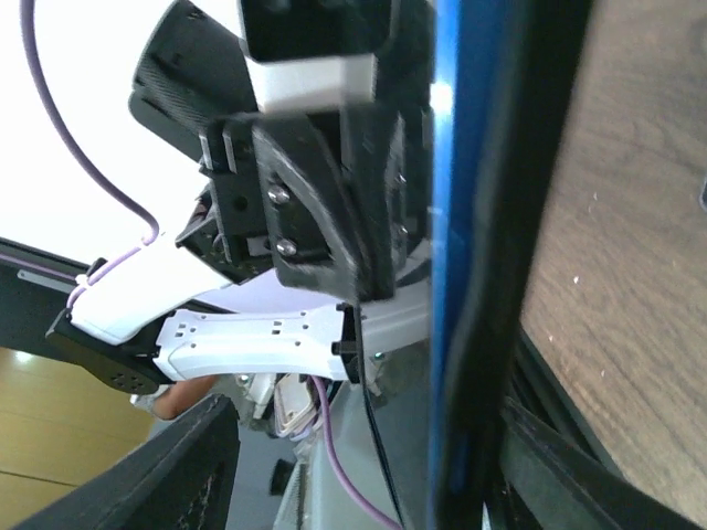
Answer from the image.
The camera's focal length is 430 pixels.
Taking depth into account, what's the distance between the spot at pixel (30, 331) and the spot at pixel (598, 402)? In inches, please.
Answer:
36.6 inches or so.
Guess how far the spot at pixel (626, 458) is from the lens. In inches, please.
Answer:
It's about 10.9 inches away.
Looking at this photo, what's the depth of the spot at pixel (209, 284)? In inches, please.
Answer:
13.2 inches from the camera.
